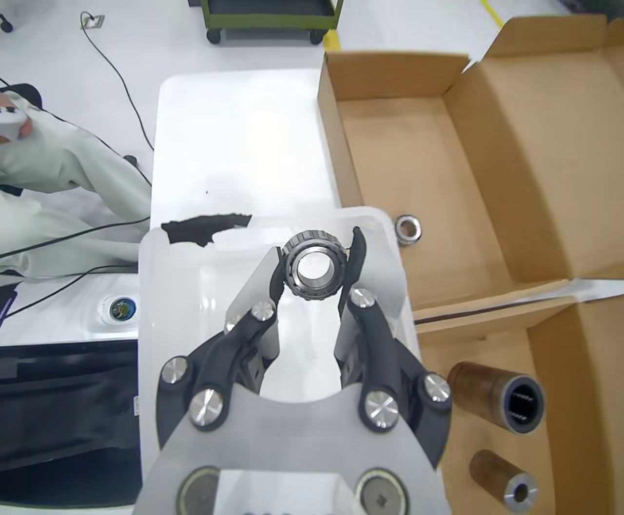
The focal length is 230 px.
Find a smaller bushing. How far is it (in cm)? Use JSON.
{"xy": [496, 475], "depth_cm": 19.1}
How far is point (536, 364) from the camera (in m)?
0.245
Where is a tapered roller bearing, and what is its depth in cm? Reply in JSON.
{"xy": [315, 292], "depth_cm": 12.6}
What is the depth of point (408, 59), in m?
0.285
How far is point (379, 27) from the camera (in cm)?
125.6
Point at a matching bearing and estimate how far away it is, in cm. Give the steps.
Pixel: (408, 227)
Opposite edges: (404, 214), (412, 244)
Span in the image = √((412 − 404)² + (244 − 214)²) = 31 px
Physical span ≈ 3.6 cm
Distance from the camera = focal length × physical span ÷ span in the image = 230 × 3.6 ÷ 31 = 26.7 cm
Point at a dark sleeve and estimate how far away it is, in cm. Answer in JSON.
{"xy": [493, 395], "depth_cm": 18.5}
